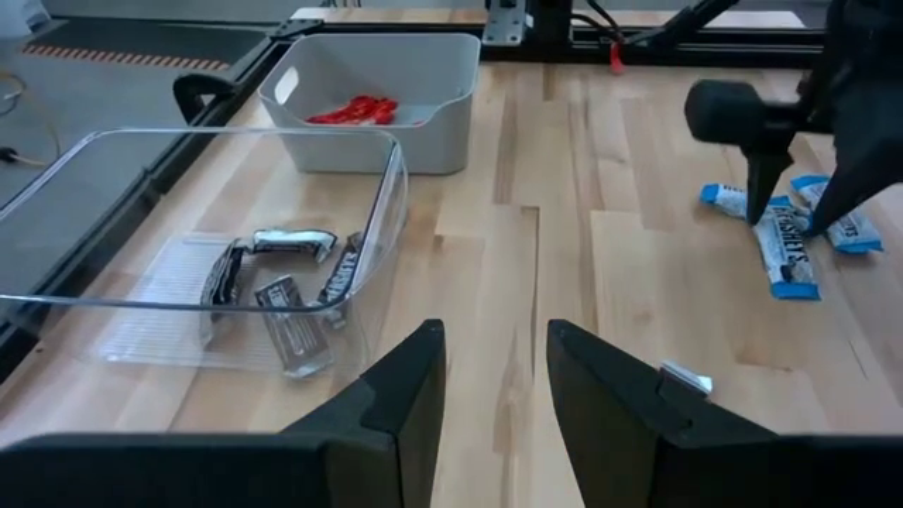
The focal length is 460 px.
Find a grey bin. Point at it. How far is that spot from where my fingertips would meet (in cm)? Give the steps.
Where the fingertips would meet: pixel (497, 338), depth ≈ 11.0 cm
Grey bin: pixel (409, 68), depth ≈ 49.1 cm
Ahead = object depth - fingertip depth = 49.1 - 11.0 = 38.1 cm
Right of the fingertips ≈ -5.9 cm
Down from the fingertips ≈ -22.4 cm
Total distance = sqrt(ahead^2 + right^2 + down^2) = sqrt(38.1^2 + (-5.9)^2 + (-22.4)^2) = 44.6 cm
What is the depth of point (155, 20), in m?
3.035
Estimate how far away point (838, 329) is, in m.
0.310
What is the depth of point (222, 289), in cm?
33.5
